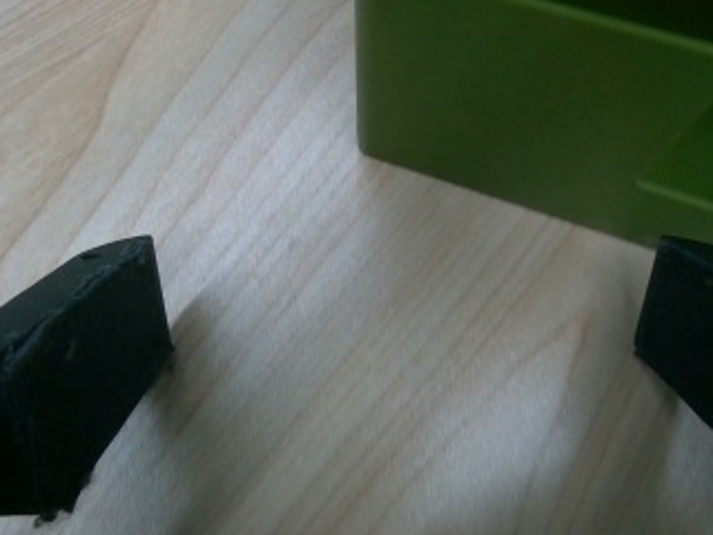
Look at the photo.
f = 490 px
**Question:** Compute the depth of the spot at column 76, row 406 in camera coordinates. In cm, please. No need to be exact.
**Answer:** 6 cm

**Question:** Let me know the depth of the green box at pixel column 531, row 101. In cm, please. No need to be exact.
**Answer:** 7 cm

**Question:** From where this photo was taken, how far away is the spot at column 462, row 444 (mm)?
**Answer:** 89 mm

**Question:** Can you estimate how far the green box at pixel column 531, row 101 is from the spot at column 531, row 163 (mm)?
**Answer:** 23 mm

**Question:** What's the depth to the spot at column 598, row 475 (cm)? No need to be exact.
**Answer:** 9 cm

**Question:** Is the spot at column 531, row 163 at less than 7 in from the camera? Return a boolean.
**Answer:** True

